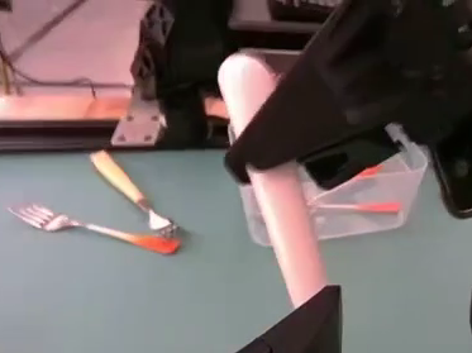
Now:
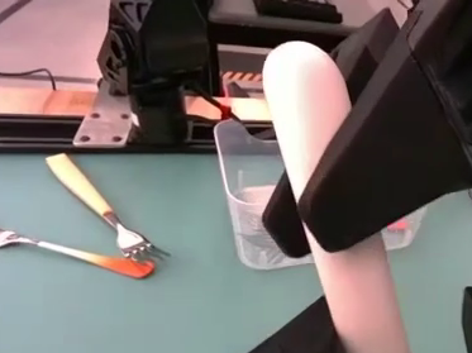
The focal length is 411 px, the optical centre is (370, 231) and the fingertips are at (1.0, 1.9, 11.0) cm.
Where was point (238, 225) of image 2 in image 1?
[248, 208]
